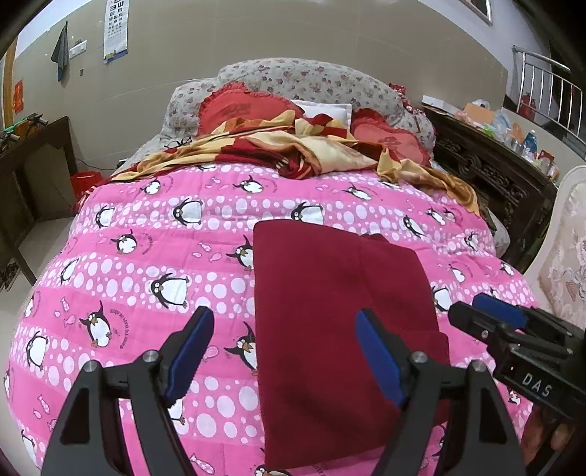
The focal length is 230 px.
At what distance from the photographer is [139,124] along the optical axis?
1.002m

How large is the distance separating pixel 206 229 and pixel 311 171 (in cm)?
21.6

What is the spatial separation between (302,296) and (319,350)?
0.176 feet

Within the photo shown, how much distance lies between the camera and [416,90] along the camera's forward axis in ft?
3.579

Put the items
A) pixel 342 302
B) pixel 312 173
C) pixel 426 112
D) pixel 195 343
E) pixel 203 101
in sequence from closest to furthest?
pixel 195 343, pixel 342 302, pixel 312 173, pixel 203 101, pixel 426 112

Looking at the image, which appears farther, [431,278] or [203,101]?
[203,101]

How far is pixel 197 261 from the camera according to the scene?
287 mm

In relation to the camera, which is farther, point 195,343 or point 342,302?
point 342,302

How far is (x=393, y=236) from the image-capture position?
1.115 feet

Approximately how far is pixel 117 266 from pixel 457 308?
14.62 inches

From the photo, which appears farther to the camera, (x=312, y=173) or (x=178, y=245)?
(x=312, y=173)

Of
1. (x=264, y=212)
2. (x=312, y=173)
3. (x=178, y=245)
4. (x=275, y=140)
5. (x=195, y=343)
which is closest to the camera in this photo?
(x=195, y=343)

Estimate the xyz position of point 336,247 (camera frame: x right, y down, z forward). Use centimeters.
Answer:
(4.9, 1.1, 25.1)

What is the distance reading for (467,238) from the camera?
0.384 m

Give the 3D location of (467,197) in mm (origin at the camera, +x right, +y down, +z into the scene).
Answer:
(508, -124, 510)

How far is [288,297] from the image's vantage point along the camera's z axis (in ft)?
0.662

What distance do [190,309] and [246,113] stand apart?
680 mm

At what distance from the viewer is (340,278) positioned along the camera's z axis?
0.226 m

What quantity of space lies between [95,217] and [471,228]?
0.915 m

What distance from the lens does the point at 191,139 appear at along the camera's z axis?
2.559 ft

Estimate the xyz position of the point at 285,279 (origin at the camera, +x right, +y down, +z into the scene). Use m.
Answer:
(-0.007, 0.040, 0.217)

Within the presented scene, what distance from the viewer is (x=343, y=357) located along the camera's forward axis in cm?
16.1

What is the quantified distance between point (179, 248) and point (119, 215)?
0.156m
